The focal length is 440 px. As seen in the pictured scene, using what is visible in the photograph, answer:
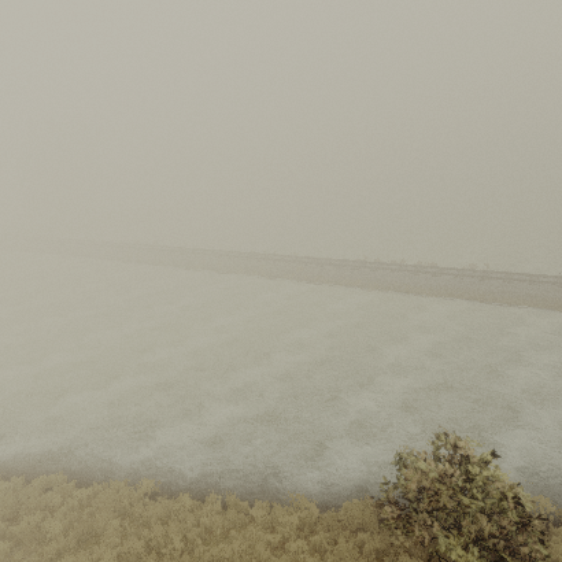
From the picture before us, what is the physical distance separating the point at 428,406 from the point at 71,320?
2214 cm

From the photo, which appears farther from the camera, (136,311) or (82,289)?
(82,289)

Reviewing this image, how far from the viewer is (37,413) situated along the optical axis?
56.0ft

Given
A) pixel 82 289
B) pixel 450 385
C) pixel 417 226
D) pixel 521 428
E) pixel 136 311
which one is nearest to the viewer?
pixel 521 428

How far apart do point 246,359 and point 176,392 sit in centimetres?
405

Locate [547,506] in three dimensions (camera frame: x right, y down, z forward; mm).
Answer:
(6384, 5404, 11426)

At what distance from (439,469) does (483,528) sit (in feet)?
3.81

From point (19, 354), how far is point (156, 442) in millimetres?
12459

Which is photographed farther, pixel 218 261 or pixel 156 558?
pixel 218 261

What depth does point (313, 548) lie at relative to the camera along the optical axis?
10833mm

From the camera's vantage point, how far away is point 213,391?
1851cm

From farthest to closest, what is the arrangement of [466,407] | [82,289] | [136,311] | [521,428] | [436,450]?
1. [82,289]
2. [136,311]
3. [466,407]
4. [521,428]
5. [436,450]

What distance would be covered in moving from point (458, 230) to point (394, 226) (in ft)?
27.1

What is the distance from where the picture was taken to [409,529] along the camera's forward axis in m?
9.53

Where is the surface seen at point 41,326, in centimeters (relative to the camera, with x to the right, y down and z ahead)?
(-1510, 287, 2684)

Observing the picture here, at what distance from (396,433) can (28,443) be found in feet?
41.7

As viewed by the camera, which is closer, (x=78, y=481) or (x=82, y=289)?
(x=78, y=481)

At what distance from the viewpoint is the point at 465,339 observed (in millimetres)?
23039
